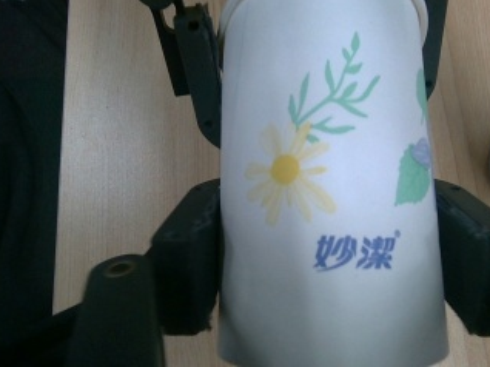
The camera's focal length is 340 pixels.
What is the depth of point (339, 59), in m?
0.07
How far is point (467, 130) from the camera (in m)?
0.20
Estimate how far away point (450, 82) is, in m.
0.21
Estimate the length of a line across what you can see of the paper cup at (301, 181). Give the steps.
True size ≈ 4.7 cm
Endpoints: (222, 181), (432, 181)
Size in pixels = 432 - 222 = 210 px
